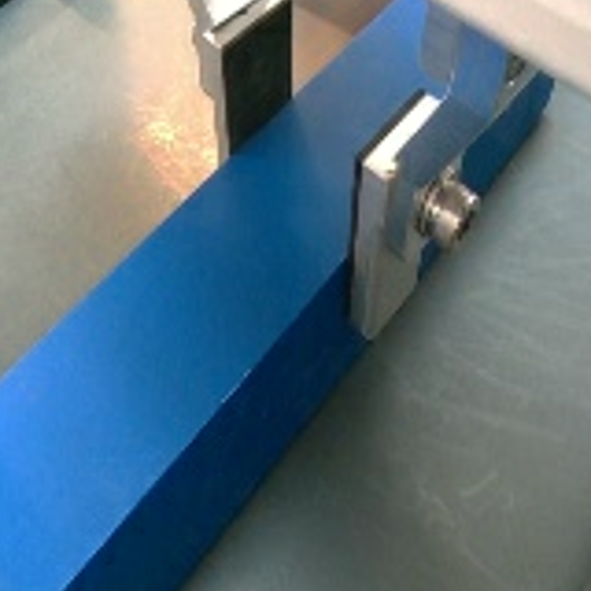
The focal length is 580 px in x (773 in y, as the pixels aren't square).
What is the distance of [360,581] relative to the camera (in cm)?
13.1

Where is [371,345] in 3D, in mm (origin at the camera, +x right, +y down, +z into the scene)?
(21, 11, 163)

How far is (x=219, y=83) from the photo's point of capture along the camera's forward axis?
15.3cm

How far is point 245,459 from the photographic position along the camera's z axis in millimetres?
139

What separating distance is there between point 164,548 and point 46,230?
100mm

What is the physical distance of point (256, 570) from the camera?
0.436 ft

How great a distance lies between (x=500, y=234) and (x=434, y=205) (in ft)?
0.213

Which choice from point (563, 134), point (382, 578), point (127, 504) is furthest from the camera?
point (563, 134)

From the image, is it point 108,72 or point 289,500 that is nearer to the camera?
point 289,500

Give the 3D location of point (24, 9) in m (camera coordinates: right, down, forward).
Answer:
(-0.117, -0.092, 0.252)

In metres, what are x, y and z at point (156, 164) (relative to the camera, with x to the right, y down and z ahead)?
(-0.048, -0.034, 0.201)

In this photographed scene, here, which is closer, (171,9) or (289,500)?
(289,500)

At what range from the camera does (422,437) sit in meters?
0.149

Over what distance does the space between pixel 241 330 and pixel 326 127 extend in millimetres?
54

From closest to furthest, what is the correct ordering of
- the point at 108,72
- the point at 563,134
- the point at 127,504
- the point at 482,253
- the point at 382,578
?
1. the point at 127,504
2. the point at 382,578
3. the point at 482,253
4. the point at 563,134
5. the point at 108,72

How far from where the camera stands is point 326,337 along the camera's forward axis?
14.7 cm

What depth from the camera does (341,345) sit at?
0.153 metres

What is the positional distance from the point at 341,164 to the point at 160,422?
69 mm

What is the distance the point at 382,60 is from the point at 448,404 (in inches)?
3.01

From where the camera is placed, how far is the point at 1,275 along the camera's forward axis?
0.179 m

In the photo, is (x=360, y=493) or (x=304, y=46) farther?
(x=304, y=46)

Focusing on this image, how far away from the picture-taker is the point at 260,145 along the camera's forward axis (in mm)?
155

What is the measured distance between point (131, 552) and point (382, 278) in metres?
0.072
